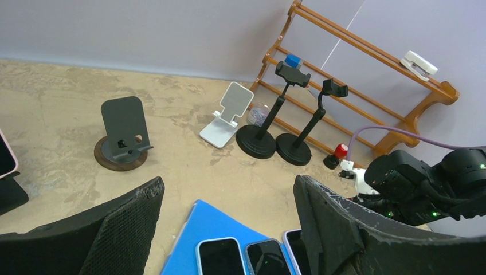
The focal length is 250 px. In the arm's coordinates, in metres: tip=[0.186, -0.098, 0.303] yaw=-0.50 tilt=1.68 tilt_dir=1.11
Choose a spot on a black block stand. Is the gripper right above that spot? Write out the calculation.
Black block stand: at (14, 197)
Spot straight below the gripper: below the image
Error right in the image ≈ -0.234 m
Error up in the image ≈ 0.117 m
Image right, in the arm's axes = (cos(yaw), sin(yaw)) = (cos(-0.50), sin(-0.50)) = (0.878, -0.479)
Image up, in the arm's axes = (-sin(yaw), cos(yaw)) = (0.479, 0.878)
Move = error right × image right + error up × image up = -0.234 × (0.878, -0.479) + 0.117 × (0.479, 0.878) = (-0.149, 0.215) m
Goal = tip + move = (0.186, -0.098) + (-0.149, 0.215) = (0.037, 0.117) m
Length of the move = √((-0.149)² + 0.215²) = 0.262 m
Lined up (within 0.02 m)? 0.262 ≥ 0.02, so no
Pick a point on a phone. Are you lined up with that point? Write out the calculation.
Phone: at (218, 251)
Spot straight below the gripper: below the image
Error right in the image ≈ 0.071 m
Error up in the image ≈ 0.085 m
Image right, in the arm's axes = (cos(yaw), sin(yaw)) = (cos(-0.50), sin(-0.50)) = (0.878, -0.479)
Image up, in the arm's axes = (-sin(yaw), cos(yaw)) = (0.479, 0.878)
Move = error right × image right + error up × image up = 0.071 × (0.878, -0.479) + 0.085 × (0.479, 0.878) = (0.103, 0.041) m
Goal = tip + move = (0.186, -0.098) + (0.103, 0.041) = (0.289, -0.057) m
Length of the move = √(0.103² + 0.041²) = 0.111 m
Lined up (within 0.02 m)? 0.111 ≥ 0.02, so no
